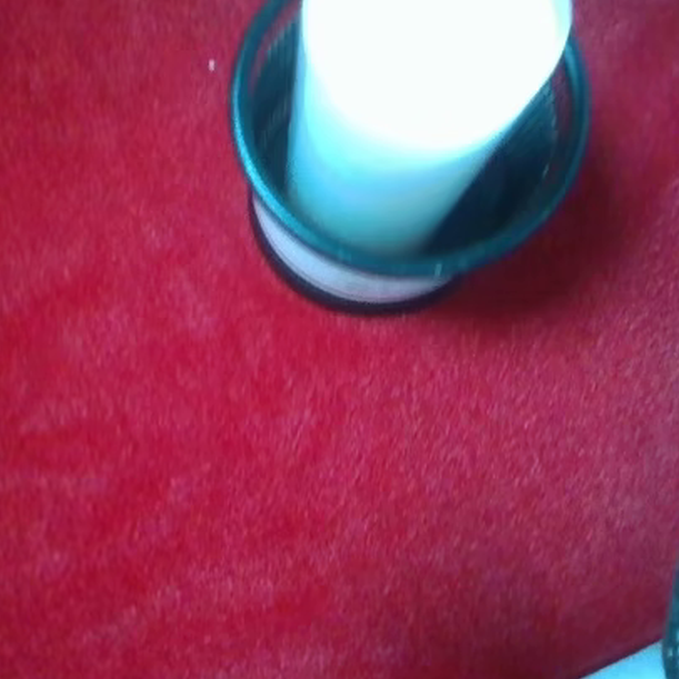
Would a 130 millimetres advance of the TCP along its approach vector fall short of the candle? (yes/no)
No.
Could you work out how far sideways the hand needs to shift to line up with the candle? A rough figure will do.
Around 31 millimetres to the right.
